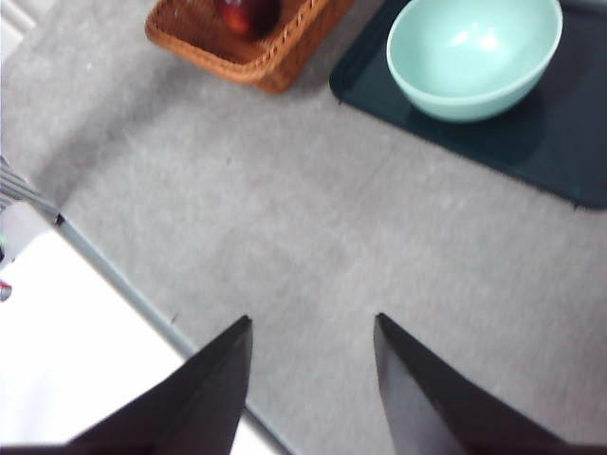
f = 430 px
1. Which one's nearer, pixel column 381, row 227 or pixel column 301, row 113?
pixel column 381, row 227
2. how far away is pixel column 204, row 60 from the camera in this shot
Report lengths in centimetres.
roughly 40.6 cm
3. distance from camera to pixel column 432, row 362 (centimetres)?
roughly 9.2 cm
4. depth check: pixel column 416, row 210 vs pixel column 6, row 233, which is farther
pixel column 6, row 233
5. Estimate how far from the lens pixel column 529, row 347 is. Report lengths in centimetres.
roughly 27.9 cm
6. So how far is pixel column 204, row 60 from pixel column 416, row 210 (centimetres)?
roughly 24.4 cm
